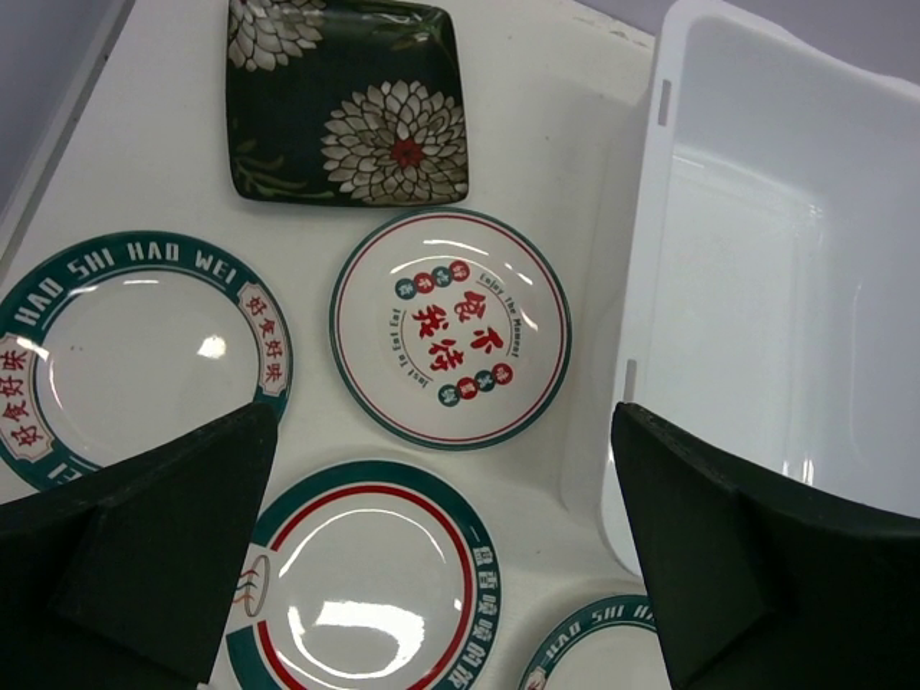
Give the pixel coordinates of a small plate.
(452, 328)

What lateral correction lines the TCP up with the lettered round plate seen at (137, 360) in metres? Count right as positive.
-0.228

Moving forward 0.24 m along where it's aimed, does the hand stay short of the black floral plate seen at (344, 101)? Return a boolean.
true

